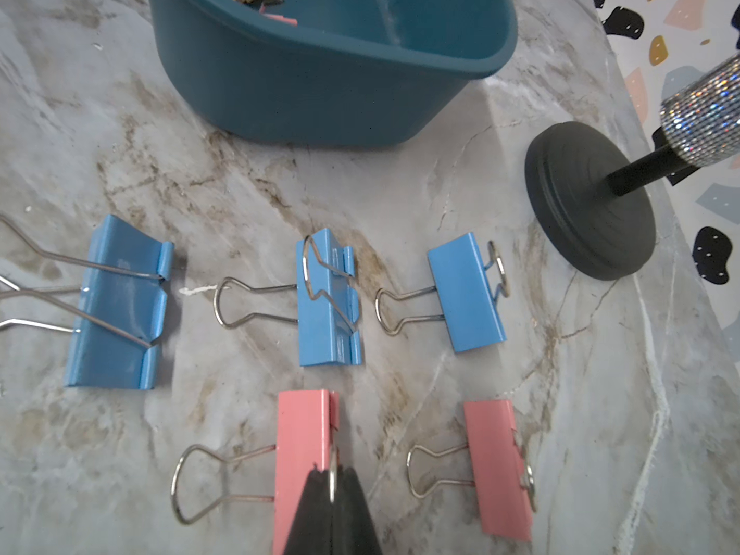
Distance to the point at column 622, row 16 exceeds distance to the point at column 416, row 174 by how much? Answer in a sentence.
From the camera, the point at column 622, row 16 is more distant than the point at column 416, row 174 by 21.8 cm.
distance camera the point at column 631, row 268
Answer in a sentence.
From the lens, the point at column 631, row 268 is about 25.5 cm away.
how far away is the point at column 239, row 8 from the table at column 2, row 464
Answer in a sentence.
Between the table at column 2, row 464 and the point at column 239, row 8, the distance is 14.4 cm.
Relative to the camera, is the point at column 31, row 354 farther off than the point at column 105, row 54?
No.
